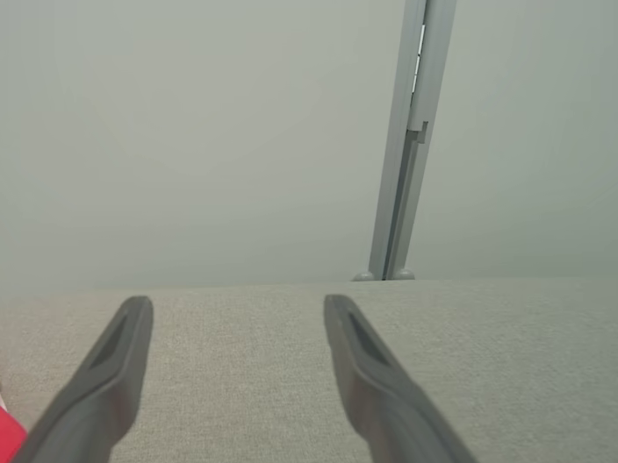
foreground pick, the surface at (469, 204) vs the surface at (55, 239) = the surface at (55, 239)
distance camera to the surface at (293, 42) = 65.2cm
the surface at (253, 111) distance to camera = 67.8cm
straight-line distance the surface at (55, 239) to the surface at (469, 204) = 72.1cm
the surface at (224, 455) depth estimate = 23.8cm
the surface at (372, 48) observed depth = 67.6cm
estimated 3D distance, the surface at (224, 455) to the surface at (305, 24) = 59.2cm
